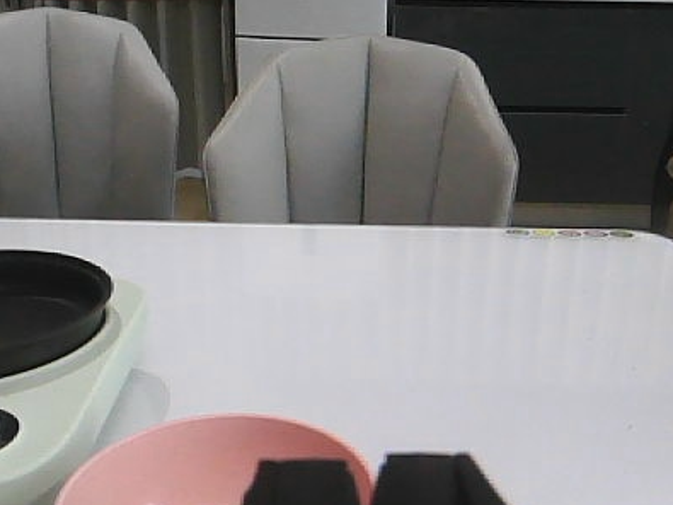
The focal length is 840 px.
Q: how far away is point x=317, y=331 from the camera in this shot
I need it in centimeters.
A: 64.9 cm.
Q: Report the point-to-point distance between point x=2, y=212 and point x=310, y=244. I need it in centimeters.
A: 110.3 cm.
Q: What is the distance between point x=404, y=333 and point x=130, y=29, measured point to point, in centimeters?
A: 133.3 cm.
Q: How far back from the lens is point x=505, y=166, in centimeters?
A: 121.8 cm.
